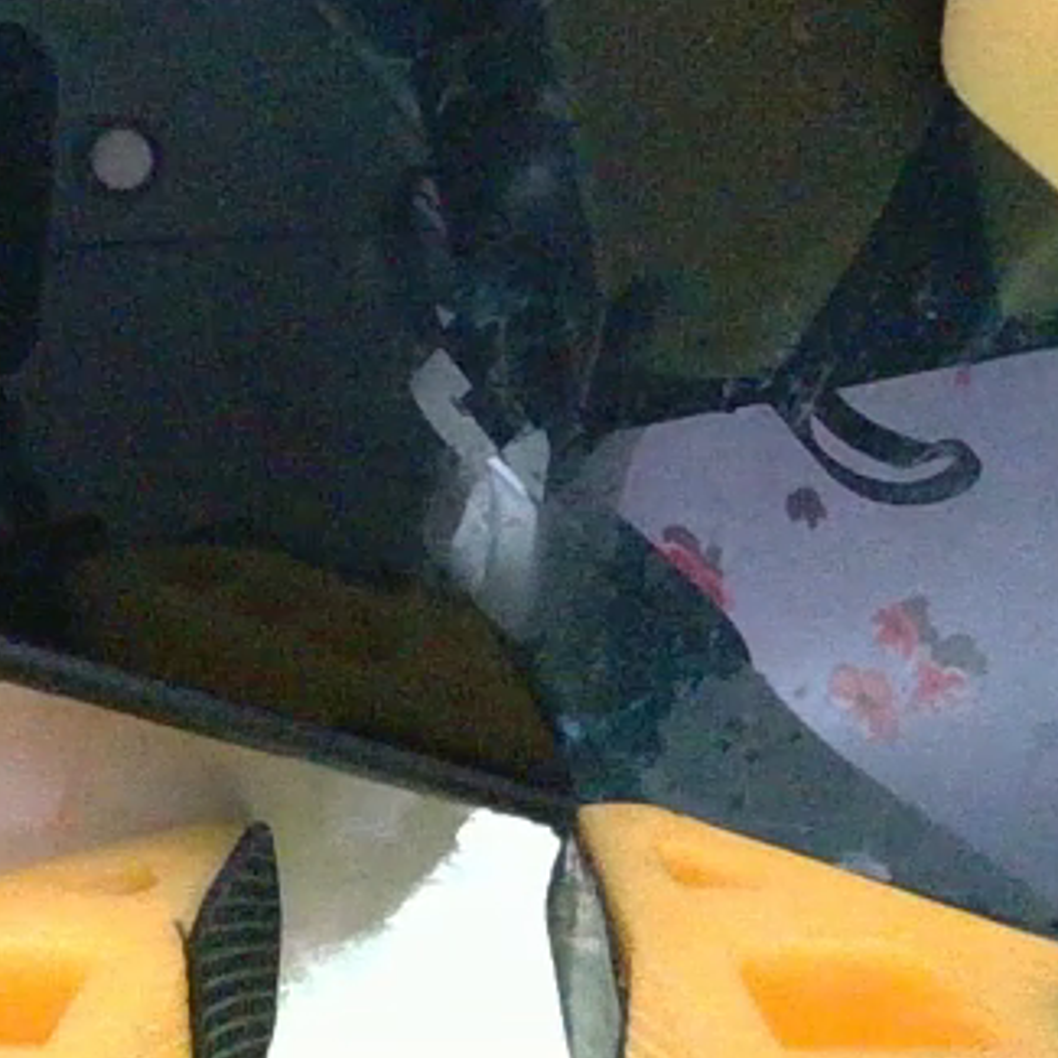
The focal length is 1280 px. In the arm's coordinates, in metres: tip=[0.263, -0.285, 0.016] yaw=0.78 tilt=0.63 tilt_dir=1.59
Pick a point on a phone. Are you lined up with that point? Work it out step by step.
Phone: pixel (174, 229)
Where the gripper would land if lowered vertically: (411, 786)
Gap right in the picture ≈ -0.019 m
Gap up in the picture ≈ 0.041 m
Picture right, in the arm's axes = (cos(yaw), sin(yaw)) = (cos(0.78), sin(0.78)) = (0.711, 0.703)
Picture up, in the arm's axes = (-sin(yaw), cos(yaw)) = (-0.703, 0.711)
Move = gap right × picture right + gap up × picture up = -0.019 × (0.711, 0.703) + 0.041 × (-0.703, 0.711) = (-0.042, 0.016) m
Goal = tip + move = (0.263, -0.285) + (-0.042, 0.016) = (0.221, -0.269) m
Distance to move = √((-0.042)² + 0.016²) = 0.045 m
Lined up (within 0.02 m)? 0.045 ≥ 0.02, so no
